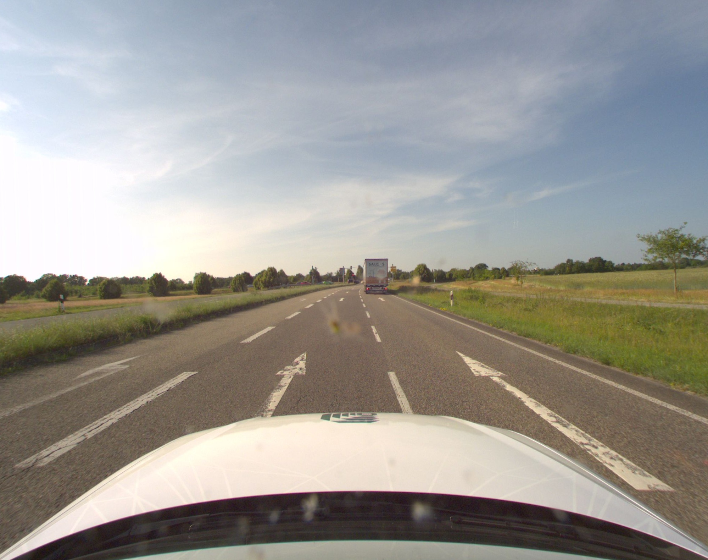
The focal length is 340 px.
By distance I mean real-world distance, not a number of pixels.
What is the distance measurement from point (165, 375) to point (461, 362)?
5159 mm

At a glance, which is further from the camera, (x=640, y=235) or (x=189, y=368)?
(x=640, y=235)

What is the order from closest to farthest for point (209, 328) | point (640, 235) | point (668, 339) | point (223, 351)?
point (223, 351)
point (668, 339)
point (209, 328)
point (640, 235)

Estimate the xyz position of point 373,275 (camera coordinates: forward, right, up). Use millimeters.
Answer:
(38575, 2050, 415)

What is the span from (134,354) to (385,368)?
5.51 m

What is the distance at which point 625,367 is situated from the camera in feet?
19.1

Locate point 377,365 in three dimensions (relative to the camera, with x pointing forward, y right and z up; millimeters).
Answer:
(6153, 395, -1504)

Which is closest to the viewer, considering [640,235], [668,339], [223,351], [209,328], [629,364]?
[629,364]

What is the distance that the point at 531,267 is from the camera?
4337cm

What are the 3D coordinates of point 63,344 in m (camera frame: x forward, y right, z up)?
(7.46, -6.49, -1.43)

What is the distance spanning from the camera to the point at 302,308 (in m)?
19.5

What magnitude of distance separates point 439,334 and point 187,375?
6657 millimetres

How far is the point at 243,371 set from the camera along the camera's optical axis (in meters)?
5.83

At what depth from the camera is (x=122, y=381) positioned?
5.28m

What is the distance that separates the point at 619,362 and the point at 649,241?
24341 mm

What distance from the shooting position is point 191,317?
1356 cm

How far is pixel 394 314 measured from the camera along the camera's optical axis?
51.2 feet

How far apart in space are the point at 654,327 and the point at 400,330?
803 cm

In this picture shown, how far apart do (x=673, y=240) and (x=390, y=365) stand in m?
27.5

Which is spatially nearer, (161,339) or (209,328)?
(161,339)

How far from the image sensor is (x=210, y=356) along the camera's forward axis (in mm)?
7063

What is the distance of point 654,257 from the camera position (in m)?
24.2

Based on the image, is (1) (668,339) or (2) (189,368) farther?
(1) (668,339)
